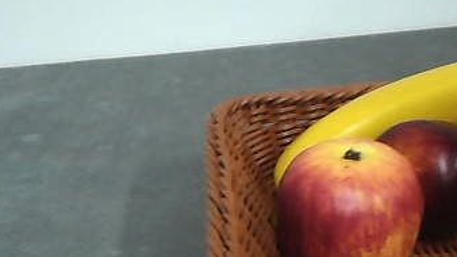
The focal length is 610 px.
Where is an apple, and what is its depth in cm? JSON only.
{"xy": [348, 199], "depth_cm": 27.5}
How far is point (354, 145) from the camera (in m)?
0.298
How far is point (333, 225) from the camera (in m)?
0.278
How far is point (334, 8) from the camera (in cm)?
68.1
